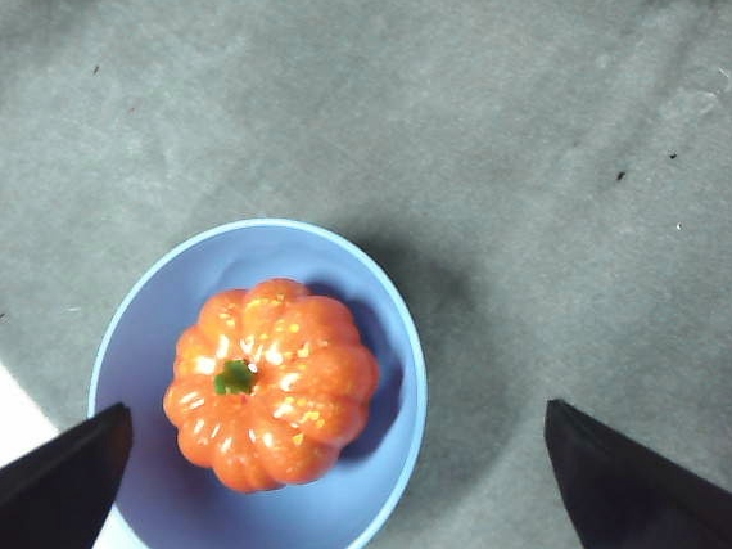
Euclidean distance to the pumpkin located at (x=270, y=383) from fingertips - 9 centimeters
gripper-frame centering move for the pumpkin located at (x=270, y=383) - 3 centimeters left and 4 centimeters down
